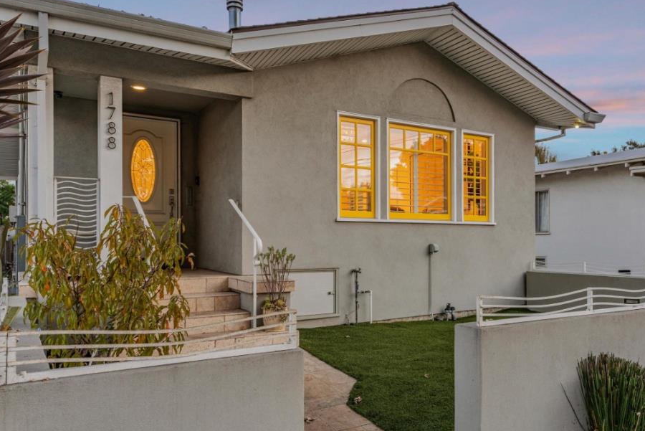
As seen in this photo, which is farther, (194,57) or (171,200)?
(171,200)

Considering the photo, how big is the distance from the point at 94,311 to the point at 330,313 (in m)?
5.46

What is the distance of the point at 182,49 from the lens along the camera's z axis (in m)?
6.45

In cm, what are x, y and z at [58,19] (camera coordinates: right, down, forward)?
(-281, -209, 579)

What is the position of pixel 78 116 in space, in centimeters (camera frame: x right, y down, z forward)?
(-347, -140, 760)

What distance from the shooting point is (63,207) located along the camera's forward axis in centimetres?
663

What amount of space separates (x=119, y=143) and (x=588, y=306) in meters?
5.72

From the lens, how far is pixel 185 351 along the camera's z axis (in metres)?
3.81

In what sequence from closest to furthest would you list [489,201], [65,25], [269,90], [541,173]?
[65,25], [269,90], [489,201], [541,173]

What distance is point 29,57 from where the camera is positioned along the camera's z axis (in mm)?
3707

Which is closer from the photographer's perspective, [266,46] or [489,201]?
[266,46]

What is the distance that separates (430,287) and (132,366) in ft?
23.6

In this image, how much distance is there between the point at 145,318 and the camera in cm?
282

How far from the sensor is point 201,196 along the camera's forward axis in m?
8.57

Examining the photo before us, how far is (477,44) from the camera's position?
8.55m

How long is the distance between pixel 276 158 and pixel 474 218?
13.7ft

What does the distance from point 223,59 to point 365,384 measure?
447 cm

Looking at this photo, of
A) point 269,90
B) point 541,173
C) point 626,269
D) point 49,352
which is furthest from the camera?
point 541,173

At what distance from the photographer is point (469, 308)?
9.25 meters

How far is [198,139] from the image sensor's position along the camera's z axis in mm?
8789

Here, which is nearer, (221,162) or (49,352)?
(49,352)

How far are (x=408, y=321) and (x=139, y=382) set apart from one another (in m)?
6.78

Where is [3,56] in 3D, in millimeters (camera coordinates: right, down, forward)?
(-2171, -1081, 3708)
